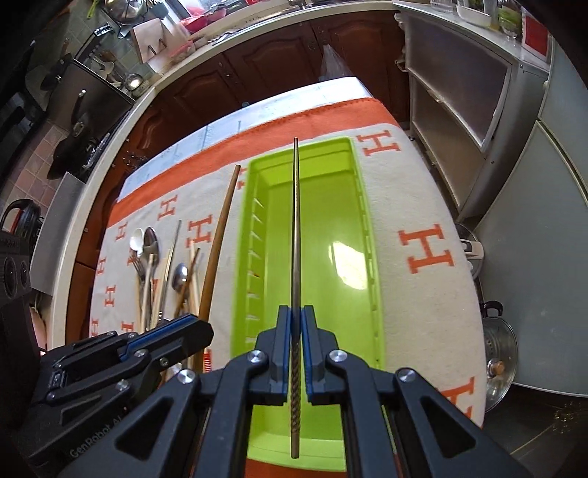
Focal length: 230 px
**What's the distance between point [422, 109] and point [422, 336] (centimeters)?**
100.8 centimeters

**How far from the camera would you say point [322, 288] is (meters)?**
0.204 meters

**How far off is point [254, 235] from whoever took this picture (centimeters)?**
21.7 centimeters

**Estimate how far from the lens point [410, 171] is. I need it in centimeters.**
21.8 centimeters

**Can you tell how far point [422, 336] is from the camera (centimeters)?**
16.0 centimeters

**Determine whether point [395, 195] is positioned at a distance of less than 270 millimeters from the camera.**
yes

